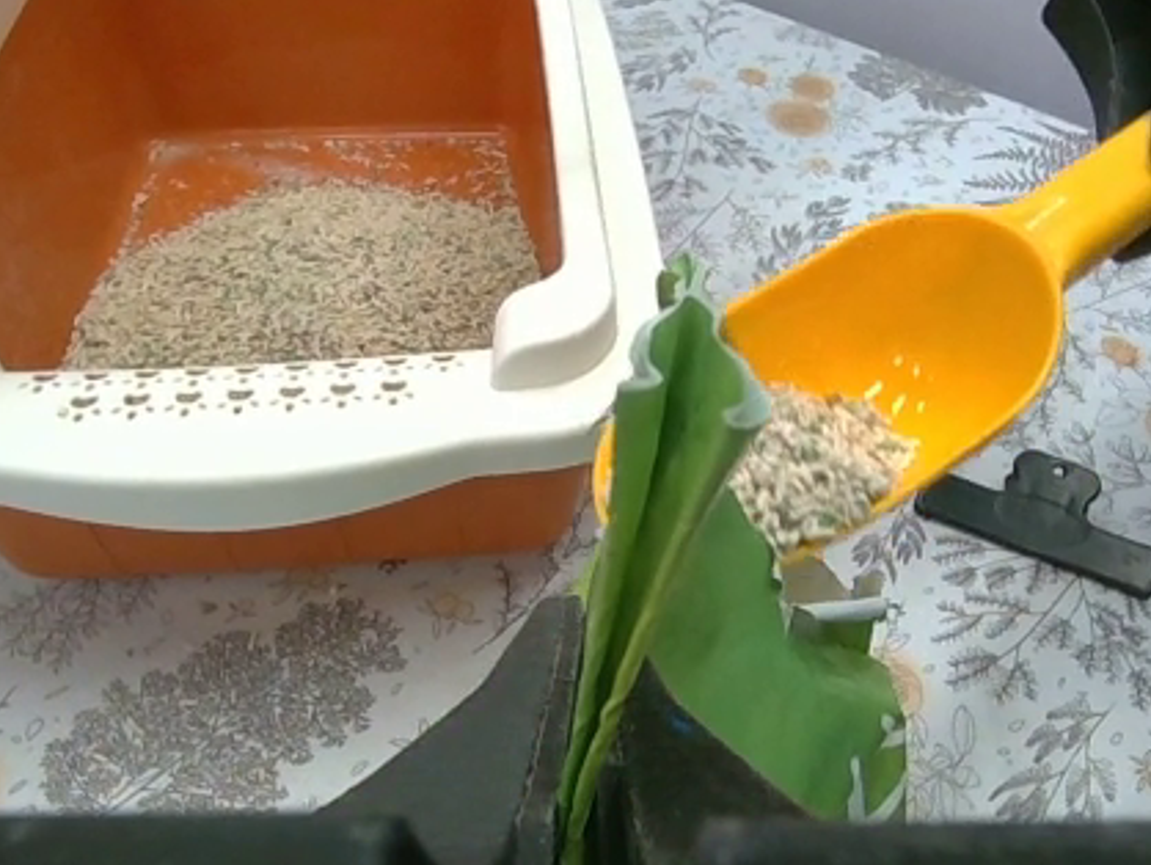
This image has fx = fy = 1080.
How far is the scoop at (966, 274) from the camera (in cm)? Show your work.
True size ≈ 5.0 cm
Edges: (928, 210), (1037, 392)
Size in pixels = √((1037 − 928)² + (392 − 210)²) = 212 px
Distance from the camera = focal length × true size ÷ size in pixels = 1080 × 5.0 ÷ 212 = 25.5 cm
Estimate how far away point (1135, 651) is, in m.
0.423
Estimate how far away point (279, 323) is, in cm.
48.2
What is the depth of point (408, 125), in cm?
62.5
